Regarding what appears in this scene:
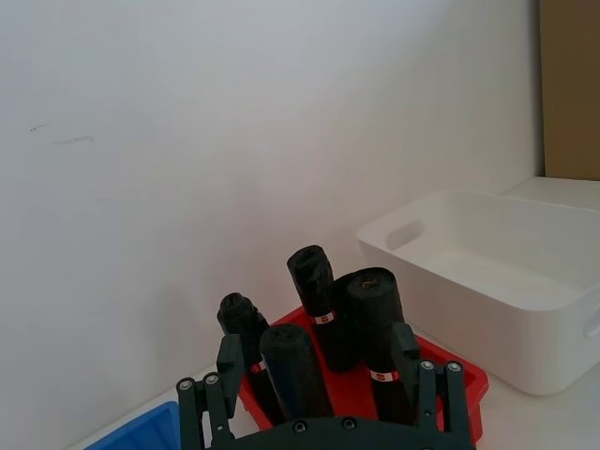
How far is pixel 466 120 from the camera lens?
2.319 feet

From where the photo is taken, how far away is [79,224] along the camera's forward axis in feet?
1.420

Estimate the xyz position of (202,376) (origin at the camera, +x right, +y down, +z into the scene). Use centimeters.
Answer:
(-14.4, 22.6, 53.0)

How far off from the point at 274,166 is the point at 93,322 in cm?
31.3

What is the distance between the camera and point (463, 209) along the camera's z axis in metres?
0.582

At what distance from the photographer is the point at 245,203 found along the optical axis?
1.733ft

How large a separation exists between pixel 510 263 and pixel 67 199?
0.594 meters

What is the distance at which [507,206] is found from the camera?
51.2 cm

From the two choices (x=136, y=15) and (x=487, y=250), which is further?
(x=487, y=250)

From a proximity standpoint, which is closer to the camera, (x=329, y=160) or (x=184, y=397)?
(x=184, y=397)

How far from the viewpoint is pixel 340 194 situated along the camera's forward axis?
60.2cm

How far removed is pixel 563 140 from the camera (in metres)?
0.753

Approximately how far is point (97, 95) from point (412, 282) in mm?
428

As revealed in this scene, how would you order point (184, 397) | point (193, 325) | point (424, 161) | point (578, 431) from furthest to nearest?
point (424, 161), point (193, 325), point (578, 431), point (184, 397)

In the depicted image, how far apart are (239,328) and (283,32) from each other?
398mm

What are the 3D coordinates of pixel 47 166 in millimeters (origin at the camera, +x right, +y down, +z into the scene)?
(-284, -59, 408)

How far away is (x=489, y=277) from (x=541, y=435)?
25.0 centimetres

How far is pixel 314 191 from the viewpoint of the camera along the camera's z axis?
0.578 m

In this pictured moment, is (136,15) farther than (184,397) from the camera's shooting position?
Yes

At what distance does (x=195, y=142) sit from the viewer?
0.481 meters

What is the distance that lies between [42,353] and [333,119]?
1.624ft

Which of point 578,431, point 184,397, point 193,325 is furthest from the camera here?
point 193,325

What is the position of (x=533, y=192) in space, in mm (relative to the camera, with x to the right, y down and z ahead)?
(481, -56, 760)
